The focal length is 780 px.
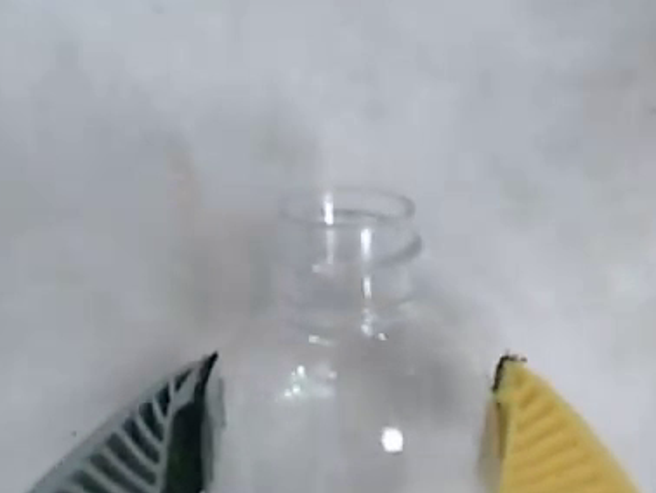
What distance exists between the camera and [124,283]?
0.133 m

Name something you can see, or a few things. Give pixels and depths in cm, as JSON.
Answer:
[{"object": "uncapped bottle", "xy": [349, 436], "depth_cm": 12.5}]

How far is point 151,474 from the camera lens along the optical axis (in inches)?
3.89

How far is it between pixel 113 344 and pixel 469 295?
0.203ft

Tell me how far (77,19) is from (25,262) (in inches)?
1.63

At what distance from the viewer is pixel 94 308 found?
13.4cm

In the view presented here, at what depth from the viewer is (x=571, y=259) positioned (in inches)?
5.09

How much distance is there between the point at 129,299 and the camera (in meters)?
0.134

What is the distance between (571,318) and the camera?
13.2 centimetres

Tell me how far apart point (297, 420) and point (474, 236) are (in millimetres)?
41

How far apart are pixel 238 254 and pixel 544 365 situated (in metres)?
0.055

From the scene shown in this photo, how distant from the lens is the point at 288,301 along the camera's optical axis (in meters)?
0.127

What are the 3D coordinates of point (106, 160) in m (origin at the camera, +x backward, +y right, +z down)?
(-0.128, -0.036, -0.014)

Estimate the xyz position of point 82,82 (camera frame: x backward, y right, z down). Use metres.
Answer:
(-0.125, -0.039, -0.026)

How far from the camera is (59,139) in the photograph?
0.127m
